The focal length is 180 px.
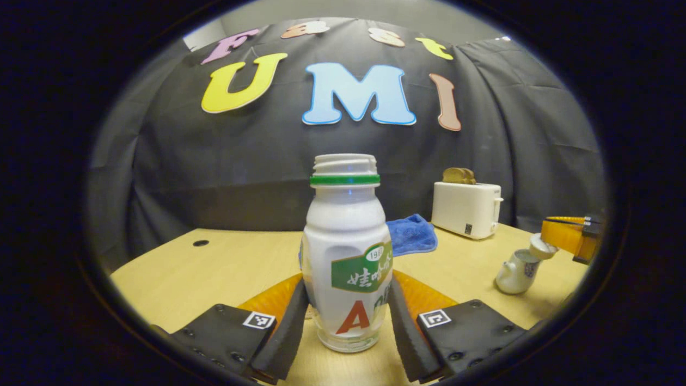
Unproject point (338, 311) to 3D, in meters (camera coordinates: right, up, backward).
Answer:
(-0.003, -0.085, -0.087)

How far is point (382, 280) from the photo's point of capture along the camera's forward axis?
0.301ft

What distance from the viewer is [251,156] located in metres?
0.476

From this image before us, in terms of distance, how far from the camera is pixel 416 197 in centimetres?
57.1

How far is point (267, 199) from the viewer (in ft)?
1.672

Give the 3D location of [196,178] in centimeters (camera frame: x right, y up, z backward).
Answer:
(-51.6, 6.1, -45.7)

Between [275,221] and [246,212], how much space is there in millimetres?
107

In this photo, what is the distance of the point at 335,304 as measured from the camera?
0.284 feet

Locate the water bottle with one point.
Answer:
[346,253]

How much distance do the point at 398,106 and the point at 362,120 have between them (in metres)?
0.147

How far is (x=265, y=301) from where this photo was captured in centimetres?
8.1

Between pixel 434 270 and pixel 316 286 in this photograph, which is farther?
pixel 434 270

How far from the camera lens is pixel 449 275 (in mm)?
248

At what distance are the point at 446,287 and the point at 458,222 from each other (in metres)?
0.287

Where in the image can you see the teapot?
(516, 271)

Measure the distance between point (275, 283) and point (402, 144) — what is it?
0.549m

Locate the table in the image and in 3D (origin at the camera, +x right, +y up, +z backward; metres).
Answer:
(212, 270), at (-0.291, -0.191, -0.270)

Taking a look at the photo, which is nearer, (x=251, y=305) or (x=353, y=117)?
(x=251, y=305)

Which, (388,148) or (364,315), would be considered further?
(388,148)

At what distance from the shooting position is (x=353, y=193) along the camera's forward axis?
0.090m
